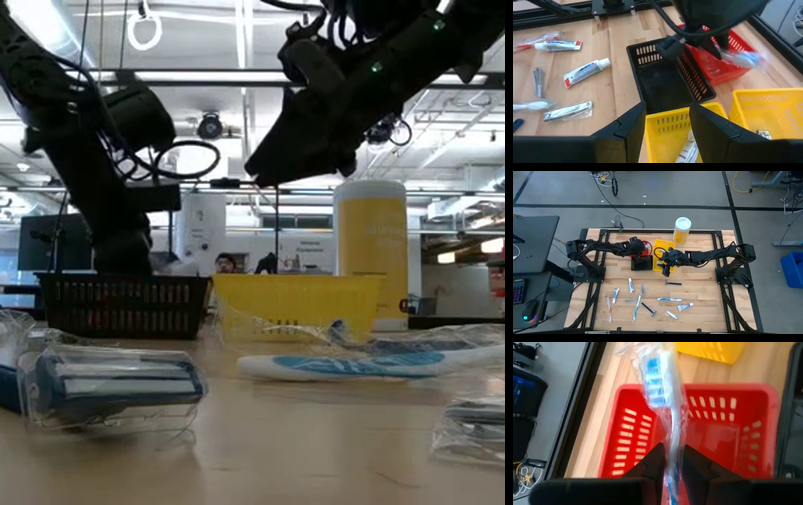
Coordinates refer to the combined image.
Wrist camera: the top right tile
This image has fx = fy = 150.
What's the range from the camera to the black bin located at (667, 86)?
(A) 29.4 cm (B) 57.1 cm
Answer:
(A) 29.4 cm
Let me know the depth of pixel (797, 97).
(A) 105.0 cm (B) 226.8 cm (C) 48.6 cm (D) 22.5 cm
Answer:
(D) 22.5 cm
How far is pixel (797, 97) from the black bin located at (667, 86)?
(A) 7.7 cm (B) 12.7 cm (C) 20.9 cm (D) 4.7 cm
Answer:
(C) 20.9 cm
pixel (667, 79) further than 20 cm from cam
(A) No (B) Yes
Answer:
(B) Yes
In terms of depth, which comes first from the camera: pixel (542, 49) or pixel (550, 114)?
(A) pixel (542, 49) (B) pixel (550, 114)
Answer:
(B) pixel (550, 114)
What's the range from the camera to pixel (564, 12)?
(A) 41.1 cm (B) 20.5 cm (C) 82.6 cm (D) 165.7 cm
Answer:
(A) 41.1 cm
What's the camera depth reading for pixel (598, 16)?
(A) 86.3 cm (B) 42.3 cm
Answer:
(B) 42.3 cm
